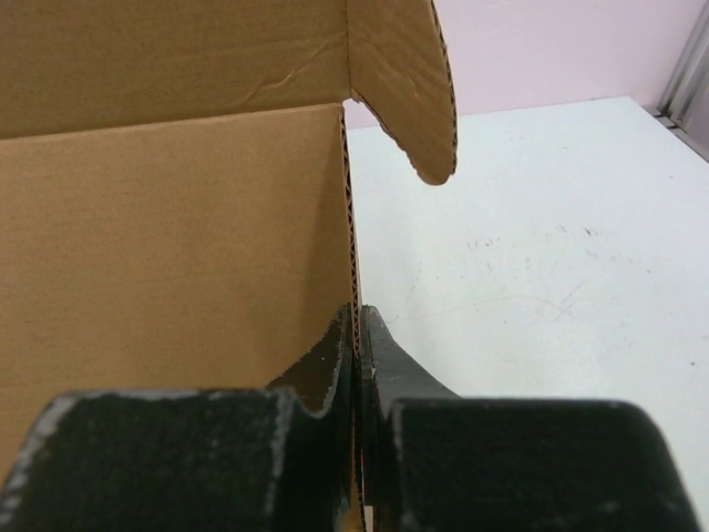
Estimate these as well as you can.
the surface at (94, 331) distance from viewpoint = 161 millimeters
the surface at (507, 104) distance from viewpoint = 561 millimeters
the surface at (632, 481) observed depth = 30 millimeters
measured depth of the surface at (616, 375) = 307 millimeters
the surface at (273, 112) observed depth = 144 millimeters
